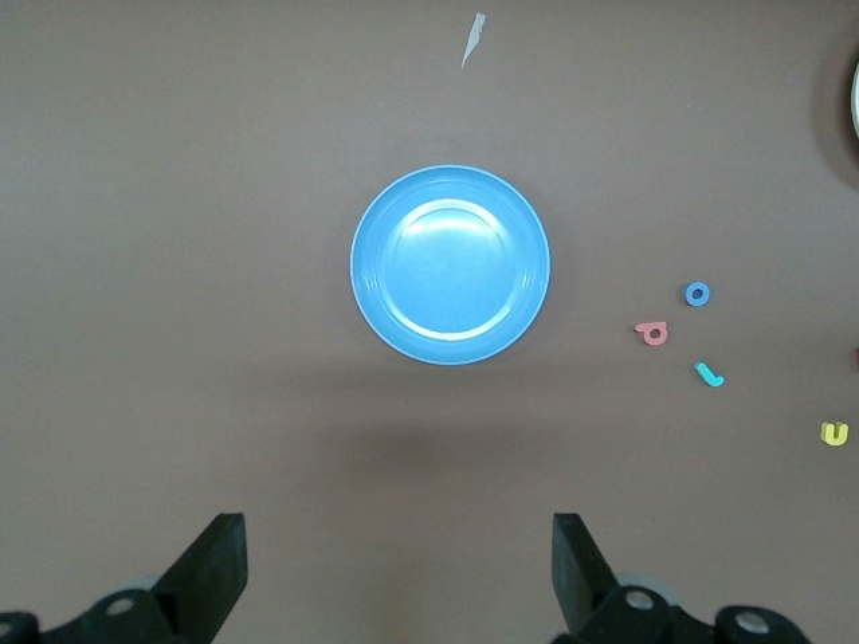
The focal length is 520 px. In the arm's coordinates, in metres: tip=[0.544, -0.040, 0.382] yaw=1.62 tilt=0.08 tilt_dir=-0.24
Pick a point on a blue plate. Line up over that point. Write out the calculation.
Blue plate: at (448, 247)
Going straight down, the gripper lands at: (432, 326)
Offset right in the picture ≈ 0.018 m
Offset up in the picture ≈ 0.081 m
Picture right, in the arm's axes = (cos(yaw), sin(yaw)) = (cos(1.62), sin(1.62)) = (-0.049, 0.999)
Picture up, in the arm's axes = (-sin(yaw), cos(yaw)) = (-0.999, -0.049)
Move = offset right × picture right + offset up × picture up = 0.018 × (-0.049, 0.999) + 0.081 × (-0.999, -0.049) = (-0.082, 0.014) m
New position = tip + move = (0.544, -0.040) + (-0.082, 0.014) = (0.462, -0.026) m
Length of the move = √((-0.082)² + 0.014²) = 0.083 m
Already lined up (within 0.02 m)? 0.083 ≥ 0.02, so no
